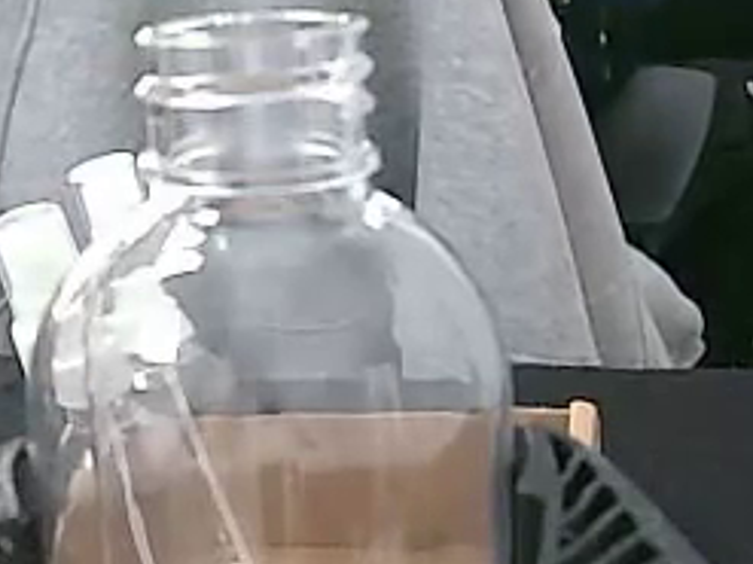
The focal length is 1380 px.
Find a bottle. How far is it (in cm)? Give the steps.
Position in the image: (272, 385)
Endpoints: (41, 496), (501, 496)
Apparent size = 501 - 41 = 460 px
Actual size ≈ 4.2 cm
Depth = focal length * actual size / apparent size = 1380 * 4.2 / 460 = 12.6 cm
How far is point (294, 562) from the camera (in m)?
0.120
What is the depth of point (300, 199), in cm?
12.2
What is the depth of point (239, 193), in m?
0.121
